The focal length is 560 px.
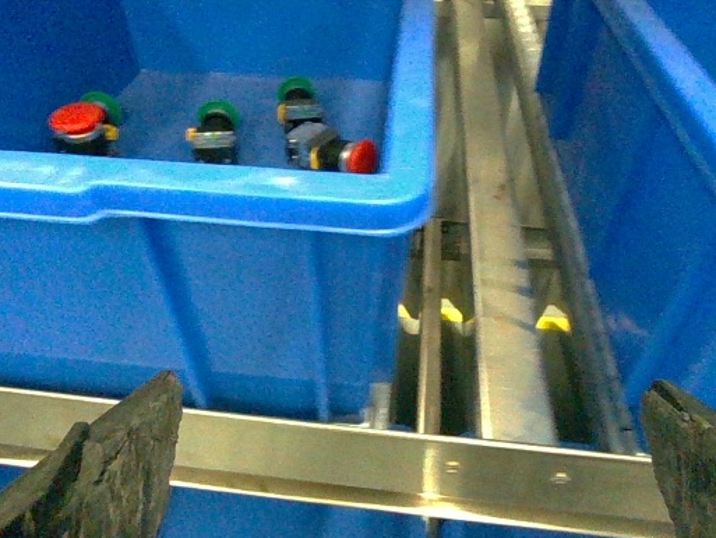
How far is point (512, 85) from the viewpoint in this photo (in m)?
0.603

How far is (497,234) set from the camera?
400 millimetres

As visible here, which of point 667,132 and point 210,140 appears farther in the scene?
point 210,140

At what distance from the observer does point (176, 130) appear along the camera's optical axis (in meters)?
0.536

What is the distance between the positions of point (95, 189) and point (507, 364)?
0.225 meters

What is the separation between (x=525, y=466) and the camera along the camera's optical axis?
0.276m

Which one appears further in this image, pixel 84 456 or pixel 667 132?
pixel 667 132

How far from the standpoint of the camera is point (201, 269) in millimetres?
232

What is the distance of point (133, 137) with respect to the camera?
52.7cm

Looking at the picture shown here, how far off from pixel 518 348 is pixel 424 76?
0.160m

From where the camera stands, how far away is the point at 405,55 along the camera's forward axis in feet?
0.932

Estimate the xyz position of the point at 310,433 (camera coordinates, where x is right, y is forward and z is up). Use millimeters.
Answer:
(-23, 275, -81)

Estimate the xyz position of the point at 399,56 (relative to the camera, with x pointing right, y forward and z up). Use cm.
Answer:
(2.1, 28.2, 10.8)

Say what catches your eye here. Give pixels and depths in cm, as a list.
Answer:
- blue bin [187, 193]: 19.0 cm
- crossbar [328, 453]: 28.3 cm

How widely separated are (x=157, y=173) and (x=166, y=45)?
0.491 m

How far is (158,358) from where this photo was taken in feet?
0.911

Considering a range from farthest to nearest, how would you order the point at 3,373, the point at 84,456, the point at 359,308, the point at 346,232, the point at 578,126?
1. the point at 578,126
2. the point at 3,373
3. the point at 359,308
4. the point at 346,232
5. the point at 84,456

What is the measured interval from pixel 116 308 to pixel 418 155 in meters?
0.152
